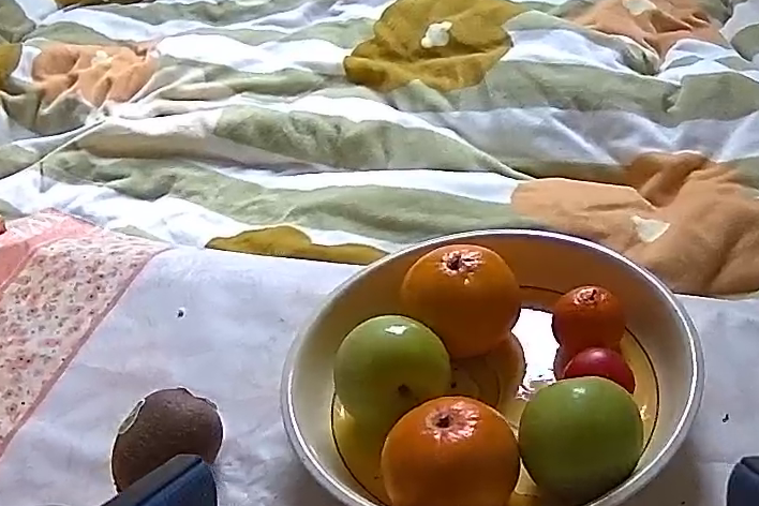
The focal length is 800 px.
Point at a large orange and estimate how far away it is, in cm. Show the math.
Location: (450, 459)
Opposite edges: (381, 459), (519, 459)
Span in pixels = 519 - 381 = 138 px
True span ≈ 5.7 cm
Distance from the camera = focal length * true span / span in pixels = 800 * 5.7 / 138 = 33.0 cm
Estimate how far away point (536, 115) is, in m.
0.901
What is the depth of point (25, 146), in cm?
106.5
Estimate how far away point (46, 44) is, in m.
1.191
